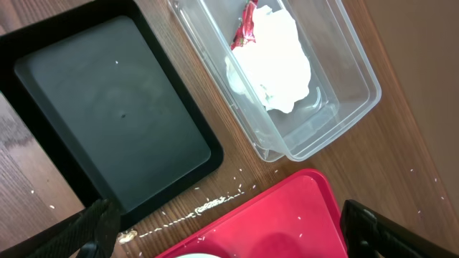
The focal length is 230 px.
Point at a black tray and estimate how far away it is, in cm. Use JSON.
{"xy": [125, 136], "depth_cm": 33.2}
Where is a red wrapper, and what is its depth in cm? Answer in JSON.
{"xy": [244, 36], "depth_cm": 36.1}
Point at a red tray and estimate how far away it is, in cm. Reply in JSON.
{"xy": [282, 225], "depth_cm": 40.4}
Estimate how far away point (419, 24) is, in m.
0.509
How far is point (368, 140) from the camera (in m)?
0.467
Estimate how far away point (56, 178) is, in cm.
30.8
